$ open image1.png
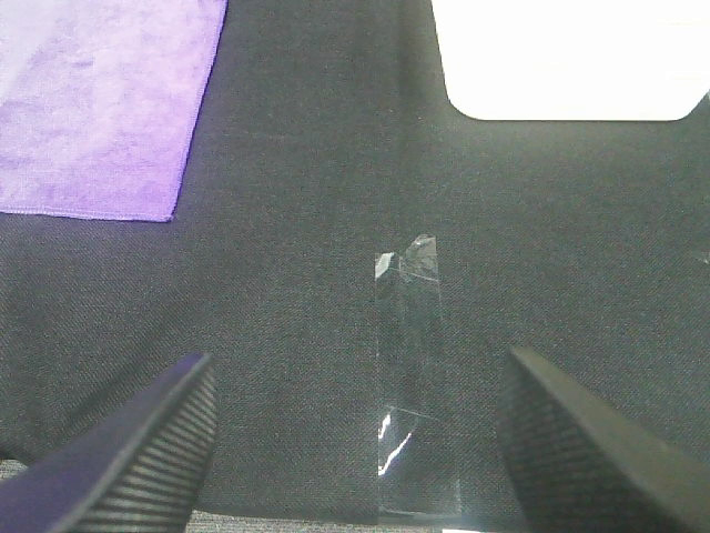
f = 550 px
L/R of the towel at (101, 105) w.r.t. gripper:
left
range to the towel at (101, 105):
47.0 cm
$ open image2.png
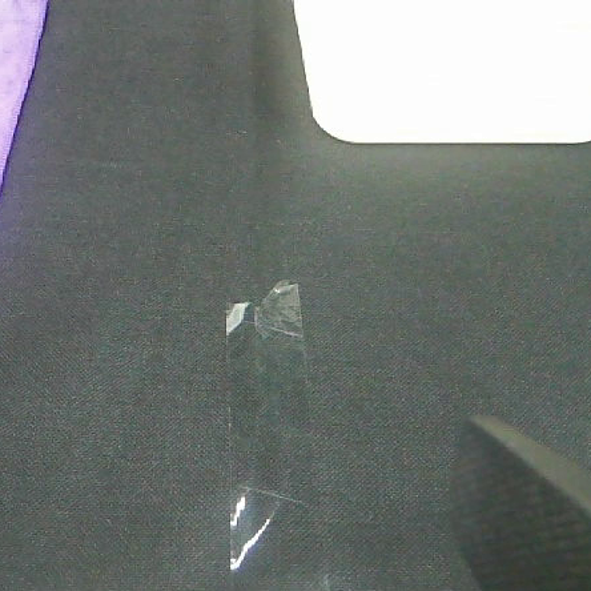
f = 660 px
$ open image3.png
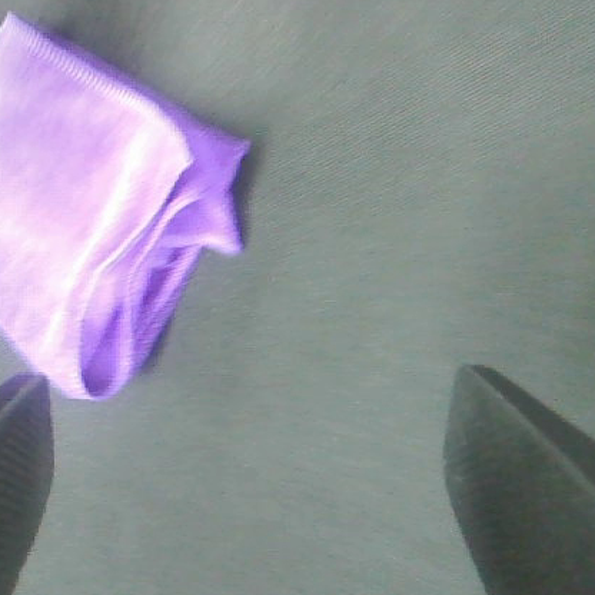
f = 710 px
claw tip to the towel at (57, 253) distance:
27.4 cm
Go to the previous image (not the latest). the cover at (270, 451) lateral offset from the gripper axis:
right 3.8 cm
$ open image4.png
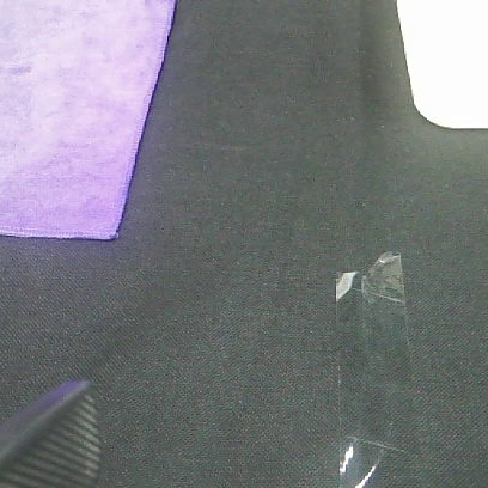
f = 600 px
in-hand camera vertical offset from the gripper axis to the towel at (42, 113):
up 1.6 cm
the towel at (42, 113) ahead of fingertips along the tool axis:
38.5 cm
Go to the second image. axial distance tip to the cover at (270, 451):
18.9 cm
